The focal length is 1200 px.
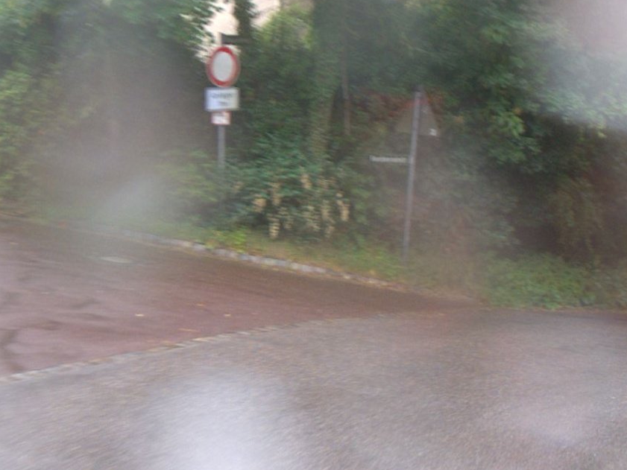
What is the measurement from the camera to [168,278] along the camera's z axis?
1487 centimetres

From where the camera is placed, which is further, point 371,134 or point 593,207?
point 593,207

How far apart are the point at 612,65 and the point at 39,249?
33.4 ft

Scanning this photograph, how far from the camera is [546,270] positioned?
21301 millimetres

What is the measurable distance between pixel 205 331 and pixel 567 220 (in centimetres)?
1275

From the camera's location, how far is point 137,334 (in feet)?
37.3

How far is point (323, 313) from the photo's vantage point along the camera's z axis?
14478mm

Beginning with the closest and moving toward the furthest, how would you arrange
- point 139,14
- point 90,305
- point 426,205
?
point 90,305, point 139,14, point 426,205

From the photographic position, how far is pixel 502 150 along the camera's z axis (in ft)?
64.4

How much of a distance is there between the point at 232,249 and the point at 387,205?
3.04 m

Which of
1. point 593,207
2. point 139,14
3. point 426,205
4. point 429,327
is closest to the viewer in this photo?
point 429,327

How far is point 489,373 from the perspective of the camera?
11545mm

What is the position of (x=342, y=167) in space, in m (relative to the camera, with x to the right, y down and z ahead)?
(0.44, -0.99, 18.48)

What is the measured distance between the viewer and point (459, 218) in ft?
66.1

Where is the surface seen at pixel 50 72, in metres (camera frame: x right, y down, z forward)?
(-4.33, -2.55, 19.55)

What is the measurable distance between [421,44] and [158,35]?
14.7 ft

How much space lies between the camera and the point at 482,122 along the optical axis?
20.3 meters

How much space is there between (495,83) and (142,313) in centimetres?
863

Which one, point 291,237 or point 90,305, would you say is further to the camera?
point 291,237

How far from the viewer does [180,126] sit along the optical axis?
1951 centimetres

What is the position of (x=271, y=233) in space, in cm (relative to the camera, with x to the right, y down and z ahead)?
(-65, -2, 1841)

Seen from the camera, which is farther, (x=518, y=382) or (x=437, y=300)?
(x=437, y=300)

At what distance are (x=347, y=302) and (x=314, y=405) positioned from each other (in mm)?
7136
